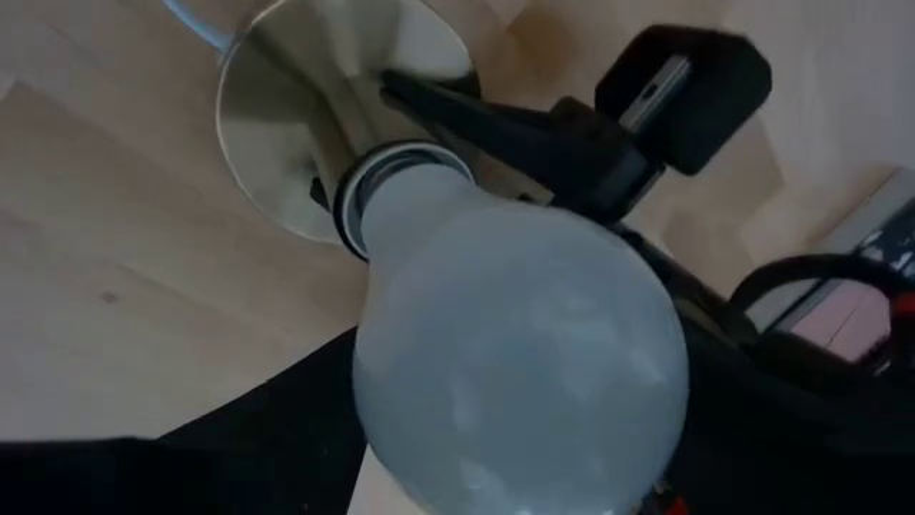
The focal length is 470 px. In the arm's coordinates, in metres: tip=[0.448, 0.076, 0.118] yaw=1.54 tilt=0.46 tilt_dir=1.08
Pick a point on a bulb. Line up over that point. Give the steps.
Bulb: pixel (519, 364)
Where the gripper would land: (373, 165)
Gap right in the picture ≈ -0.017 m (measured parallel to the ground, though from here the point appears right of the landing spot)
Gap up in the picture ≈ 0.026 m (measured parallel to the ground, though from here the point appears below the landing spot)
Picture right, in the arm's axes = (cos(yaw), sin(yaw)) = (cos(1.54), sin(1.54)) = (0.031, 1.000)
Picture up, in the arm's axes = (-sin(yaw), cos(yaw)) = (-1.000, 0.031)
Move = gap right · picture right + gap up · picture up = -0.017 · (0.031, 1.000) + 0.026 · (-1.000, 0.031) = (-0.027, -0.016) m
Target = tip + move = (0.448, 0.076) + (-0.027, -0.016) = (0.421, 0.060) m
Length of the move = √((-0.027)² + (-0.016)²) = 0.031 m
Lined up before the move (within 0.02 m)? 0.031 ≥ 0.02, so no
